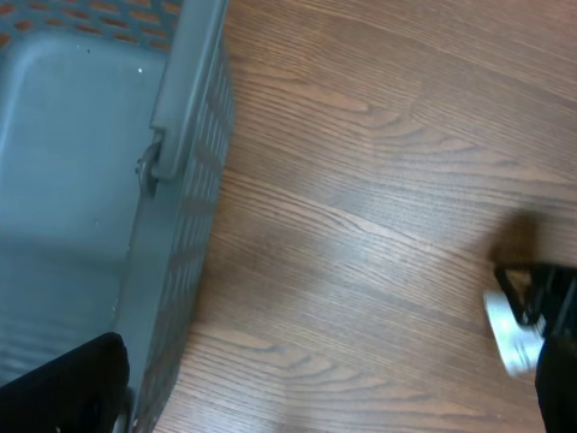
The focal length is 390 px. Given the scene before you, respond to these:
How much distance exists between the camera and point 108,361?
88 millimetres

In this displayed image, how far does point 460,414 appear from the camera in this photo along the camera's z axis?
41.8cm

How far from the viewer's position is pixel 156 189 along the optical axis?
15.8cm

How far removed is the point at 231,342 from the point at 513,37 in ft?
1.554

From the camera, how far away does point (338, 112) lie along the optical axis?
1.424 ft

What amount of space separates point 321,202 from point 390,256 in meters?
0.097

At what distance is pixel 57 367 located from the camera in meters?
0.077

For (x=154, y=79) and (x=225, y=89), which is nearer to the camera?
(x=225, y=89)

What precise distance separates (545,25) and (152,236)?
1.653 ft

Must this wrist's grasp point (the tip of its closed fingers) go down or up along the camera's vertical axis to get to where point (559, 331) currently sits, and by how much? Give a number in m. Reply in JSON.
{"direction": "down", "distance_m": 0.064}

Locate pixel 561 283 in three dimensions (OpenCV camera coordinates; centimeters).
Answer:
(23.7, 5.8, 31.4)

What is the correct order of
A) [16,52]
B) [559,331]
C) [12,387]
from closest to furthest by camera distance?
[12,387], [559,331], [16,52]

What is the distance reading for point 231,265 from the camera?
0.432 metres

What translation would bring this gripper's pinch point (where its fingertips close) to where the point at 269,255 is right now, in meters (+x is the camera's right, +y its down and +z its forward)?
(-0.028, 0.009, 0.336)

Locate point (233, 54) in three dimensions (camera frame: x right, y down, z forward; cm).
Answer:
(-5.9, -17.9, 43.9)

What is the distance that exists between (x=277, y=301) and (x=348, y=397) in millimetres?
132

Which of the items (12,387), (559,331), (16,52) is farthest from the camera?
(16,52)

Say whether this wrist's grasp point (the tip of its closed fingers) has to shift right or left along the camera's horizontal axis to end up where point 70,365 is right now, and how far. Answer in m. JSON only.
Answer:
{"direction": "left", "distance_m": 0.051}

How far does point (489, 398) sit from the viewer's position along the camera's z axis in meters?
0.418

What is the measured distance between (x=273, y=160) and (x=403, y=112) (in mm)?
156

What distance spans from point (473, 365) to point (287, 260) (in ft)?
0.786

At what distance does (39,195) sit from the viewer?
16.80 inches

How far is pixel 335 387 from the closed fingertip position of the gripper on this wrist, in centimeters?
36.7

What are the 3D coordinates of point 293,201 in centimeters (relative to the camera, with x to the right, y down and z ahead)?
(0.7, -1.7, 43.2)

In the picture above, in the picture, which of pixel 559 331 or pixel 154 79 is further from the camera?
pixel 154 79

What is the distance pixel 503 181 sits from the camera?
0.425m

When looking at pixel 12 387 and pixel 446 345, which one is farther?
pixel 446 345
